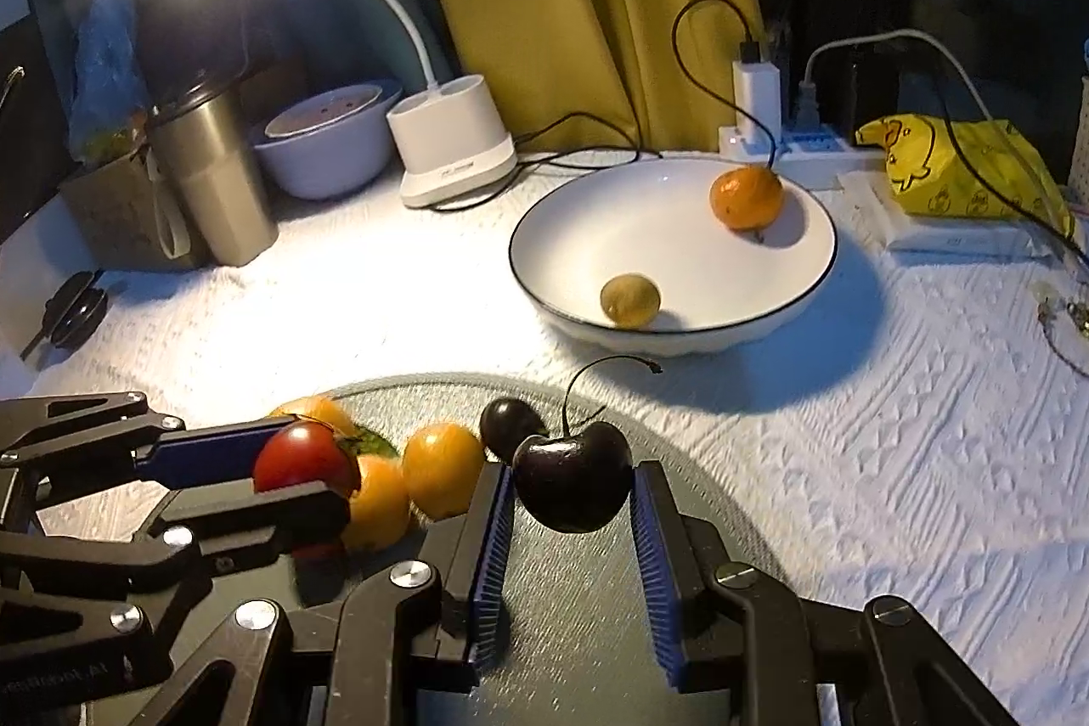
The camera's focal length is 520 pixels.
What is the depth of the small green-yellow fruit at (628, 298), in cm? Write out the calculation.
True size ≈ 2.7 cm
Opposite edges: (609, 280), (652, 320)
Size in the image = sqrt((652 - 609)^2 + (320 - 280)^2) = 59 px
Distance from the camera = focal length * true size / size in the image = 520 * 2.7 / 59 = 23.8 cm
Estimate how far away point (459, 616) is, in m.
0.071
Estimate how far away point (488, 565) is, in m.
0.083
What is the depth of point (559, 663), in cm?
14.3
